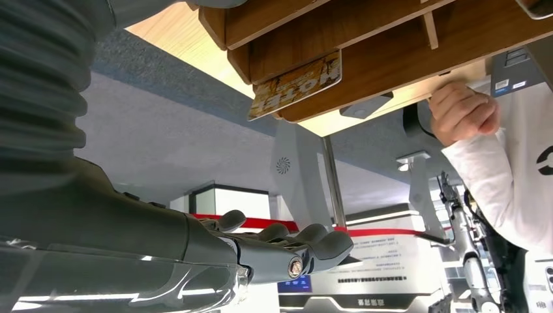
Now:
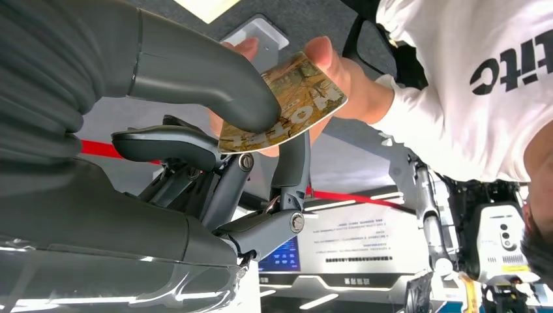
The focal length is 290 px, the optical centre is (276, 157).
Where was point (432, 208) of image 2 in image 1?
[472, 250]
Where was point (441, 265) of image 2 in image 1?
[486, 309]
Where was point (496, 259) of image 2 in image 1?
[546, 304]
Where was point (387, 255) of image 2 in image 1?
[400, 275]
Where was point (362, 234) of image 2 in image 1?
[374, 253]
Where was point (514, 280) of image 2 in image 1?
out of view
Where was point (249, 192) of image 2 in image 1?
hidden
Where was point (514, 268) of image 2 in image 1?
out of view
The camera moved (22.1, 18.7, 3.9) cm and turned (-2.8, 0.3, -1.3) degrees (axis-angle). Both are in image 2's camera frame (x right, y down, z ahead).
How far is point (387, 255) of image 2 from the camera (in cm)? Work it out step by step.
In image 1: (400, 275)
Lens distortion: small
Without the rotation = (400, 275) rotated by (2.8, -0.3, 1.3) degrees = (393, 261)
Shift in x = 393 - 387 = 6 px, too small to triangulate
Estimated depth ≈ 803.7 cm
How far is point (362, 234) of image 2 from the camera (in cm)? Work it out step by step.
In image 1: (374, 253)
Lens distortion: small
Without the rotation = (374, 253) rotated by (2.8, -0.3, 1.3) degrees = (369, 239)
Shift in x = 369 - 362 = 7 px, too small to triangulate
Estimated depth ≈ 858.3 cm
